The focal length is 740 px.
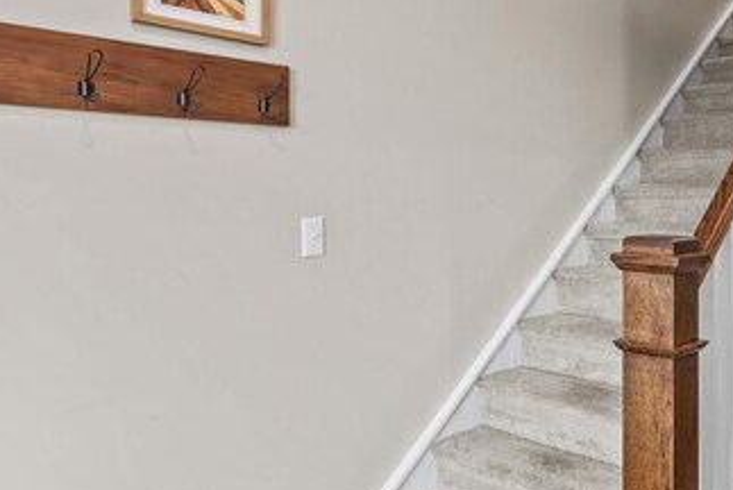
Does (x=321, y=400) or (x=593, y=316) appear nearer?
(x=321, y=400)

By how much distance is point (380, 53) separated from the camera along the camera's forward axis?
2.27m

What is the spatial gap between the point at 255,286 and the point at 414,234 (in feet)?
1.96

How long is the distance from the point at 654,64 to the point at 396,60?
5.99 feet

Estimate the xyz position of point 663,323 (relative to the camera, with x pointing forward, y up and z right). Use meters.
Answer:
(1.43, -0.16, 0.60)

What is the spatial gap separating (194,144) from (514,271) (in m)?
1.38

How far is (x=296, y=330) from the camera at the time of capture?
214 centimetres

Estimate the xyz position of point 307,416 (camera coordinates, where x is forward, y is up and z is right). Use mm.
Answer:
(2184, -484, -158)

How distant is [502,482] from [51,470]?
1.21 meters

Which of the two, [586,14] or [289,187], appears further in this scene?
[586,14]

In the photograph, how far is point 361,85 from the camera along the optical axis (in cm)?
223

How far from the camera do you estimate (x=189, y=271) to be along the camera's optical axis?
6.30 ft

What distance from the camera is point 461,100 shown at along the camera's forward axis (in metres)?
2.53

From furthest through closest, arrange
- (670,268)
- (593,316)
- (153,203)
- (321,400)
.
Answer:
1. (593,316)
2. (321,400)
3. (153,203)
4. (670,268)

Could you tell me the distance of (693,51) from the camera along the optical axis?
380 cm

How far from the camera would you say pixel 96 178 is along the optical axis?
5.78 ft

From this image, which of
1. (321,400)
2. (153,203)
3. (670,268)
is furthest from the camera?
(321,400)

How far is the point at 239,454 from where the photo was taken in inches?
80.9

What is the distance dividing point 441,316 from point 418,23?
985 millimetres

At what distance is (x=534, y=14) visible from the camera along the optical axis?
2.80 meters

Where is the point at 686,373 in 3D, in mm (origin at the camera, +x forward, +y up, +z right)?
(1466, -263, 657)

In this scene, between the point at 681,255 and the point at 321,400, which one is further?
the point at 321,400

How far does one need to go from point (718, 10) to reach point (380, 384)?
3197 millimetres
